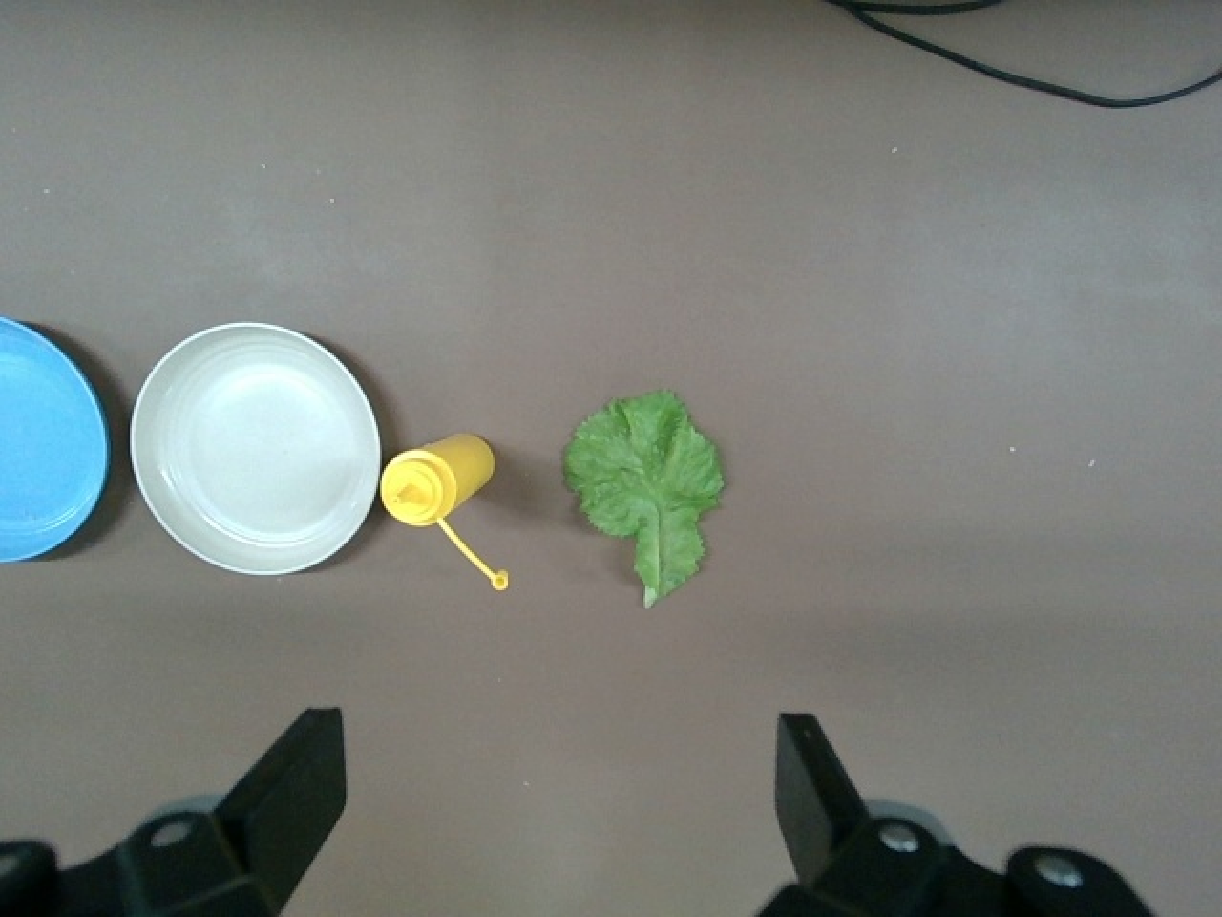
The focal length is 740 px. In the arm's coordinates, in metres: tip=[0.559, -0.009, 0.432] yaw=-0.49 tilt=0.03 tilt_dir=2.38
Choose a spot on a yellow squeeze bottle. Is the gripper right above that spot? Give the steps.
Yellow squeeze bottle: pixel (430, 478)
Going straight down, the gripper lands at: (614, 481)
Error right in the picture ≈ -0.107 m
Error up in the picture ≈ 0.021 m
Picture right, in the arm's axes = (cos(yaw), sin(yaw)) = (cos(-0.49), sin(-0.49)) = (0.882, -0.471)
Picture up, in the arm's axes = (-sin(yaw), cos(yaw)) = (0.471, 0.882)
Move = error right × picture right + error up × picture up = -0.107 × (0.882, -0.471) + 0.021 × (0.471, 0.882) = (-0.084, 0.069) m
Target = tip + move = (0.559, -0.009) + (-0.084, 0.069) = (0.475, 0.060) m
Length of the move = √((-0.084)² + 0.069²) = 0.109 m
Lined up (within 0.02 m)? 0.109 ≥ 0.02, so no
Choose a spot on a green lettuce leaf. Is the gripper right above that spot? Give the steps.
Green lettuce leaf: pixel (642, 469)
Going straight down, the gripper lands at: (614, 481)
Error right in the picture ≈ 0.022 m
Error up in the picture ≈ 0.010 m
Picture right, in the arm's axes = (cos(yaw), sin(yaw)) = (cos(-0.49), sin(-0.49)) = (0.882, -0.471)
Picture up, in the arm's axes = (-sin(yaw), cos(yaw)) = (0.471, 0.882)
Move = error right × picture right + error up × picture up = 0.022 × (0.882, -0.471) + 0.010 × (0.471, 0.882) = (0.024, -0.002) m
Target = tip + move = (0.559, -0.009) + (0.024, -0.002) = (0.583, -0.011) m
Length of the move = √(0.024² + (-0.002)²) = 0.024 m
Lined up (within 0.02 m)? 0.024 ≥ 0.02, so no
